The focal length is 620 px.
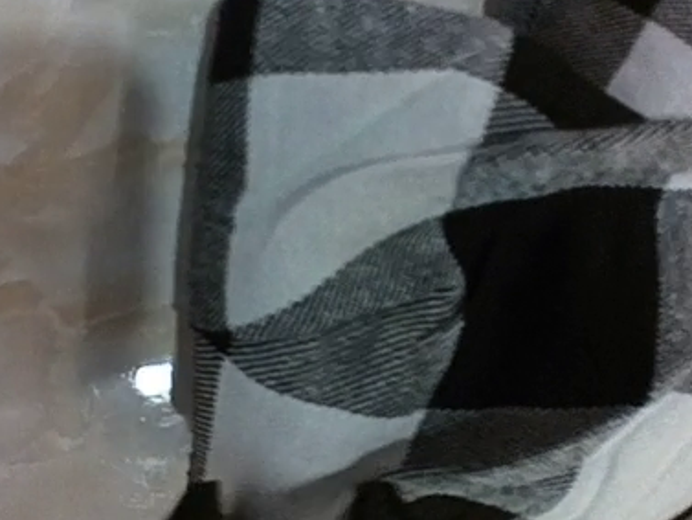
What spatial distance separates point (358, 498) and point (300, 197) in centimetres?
5.0

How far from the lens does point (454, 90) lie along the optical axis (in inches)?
3.35

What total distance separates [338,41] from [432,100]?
0.016m

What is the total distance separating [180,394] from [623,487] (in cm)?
8.7

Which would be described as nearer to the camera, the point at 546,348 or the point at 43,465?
the point at 546,348

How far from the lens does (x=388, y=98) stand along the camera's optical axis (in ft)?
0.278

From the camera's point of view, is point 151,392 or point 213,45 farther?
point 151,392

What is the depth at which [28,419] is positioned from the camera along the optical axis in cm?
11.6

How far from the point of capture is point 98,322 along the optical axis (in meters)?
0.115

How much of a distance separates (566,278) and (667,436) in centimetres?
3.3

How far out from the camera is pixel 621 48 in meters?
0.101

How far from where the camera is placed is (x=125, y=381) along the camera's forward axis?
0.396 ft

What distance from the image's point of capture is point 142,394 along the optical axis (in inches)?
4.84

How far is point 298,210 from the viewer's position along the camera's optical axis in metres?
0.087

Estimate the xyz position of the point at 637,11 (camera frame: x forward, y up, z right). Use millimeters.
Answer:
(98, 43, 54)

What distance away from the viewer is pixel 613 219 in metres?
0.088

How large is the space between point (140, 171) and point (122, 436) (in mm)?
57

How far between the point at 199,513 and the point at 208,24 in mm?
80

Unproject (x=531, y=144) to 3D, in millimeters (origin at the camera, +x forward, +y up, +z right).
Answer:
(87, 16, 27)

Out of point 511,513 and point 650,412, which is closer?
point 650,412

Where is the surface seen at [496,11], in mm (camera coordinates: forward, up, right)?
(120, 50, 32)
